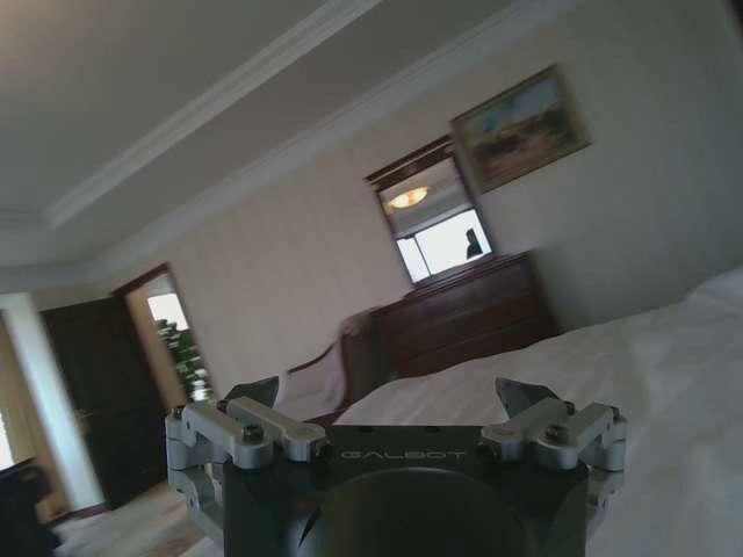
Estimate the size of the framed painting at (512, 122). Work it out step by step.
Real size: about 61.0 cm
Edges: (499, 94), (535, 169)
Size in pixels = sqrt((535 - 499)^2 + (169 - 94)^2) = 83 px
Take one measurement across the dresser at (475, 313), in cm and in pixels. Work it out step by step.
Real size: about 114.4 cm
Edges: (385, 350), (540, 288)
Size in pixels = sqrt((540 - 385)^2 + (350 - 288)^2) = 167 px
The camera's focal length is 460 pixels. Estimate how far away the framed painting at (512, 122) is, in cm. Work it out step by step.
Depth = focal length * real size / size in pixels = 460 * 61.0 / 83 = 338.1 cm
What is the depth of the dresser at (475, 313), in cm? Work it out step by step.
Depth = focal length * real size / size in pixels = 460 * 114.4 / 167 = 315.1 cm
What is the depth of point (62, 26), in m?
2.022
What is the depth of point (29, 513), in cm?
268.2
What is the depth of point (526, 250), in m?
3.316
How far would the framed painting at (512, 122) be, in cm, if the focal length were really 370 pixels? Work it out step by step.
Depth = focal length * real size / size in pixels = 370 * 61.0 / 83 = 271.9 cm
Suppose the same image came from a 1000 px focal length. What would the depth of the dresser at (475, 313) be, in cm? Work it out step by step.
Depth = focal length * real size / size in pixels = 1000 * 114.4 / 167 = 685.0 cm
